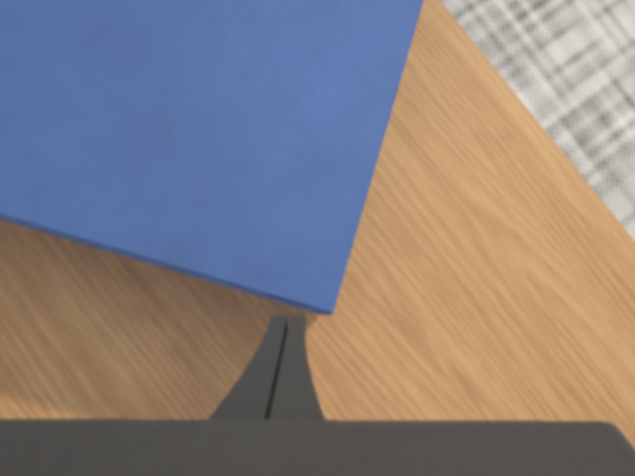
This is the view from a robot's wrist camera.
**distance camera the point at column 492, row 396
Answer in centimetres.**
15.6 cm.

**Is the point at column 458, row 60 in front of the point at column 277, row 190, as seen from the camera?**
No.

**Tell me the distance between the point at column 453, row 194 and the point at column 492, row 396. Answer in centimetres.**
7.2 cm.

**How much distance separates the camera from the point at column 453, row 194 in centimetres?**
16.7 cm.

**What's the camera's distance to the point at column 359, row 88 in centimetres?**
12.8 cm.

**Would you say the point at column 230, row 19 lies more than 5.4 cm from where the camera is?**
Yes.

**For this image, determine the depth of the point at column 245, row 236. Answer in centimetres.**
11.9 cm.

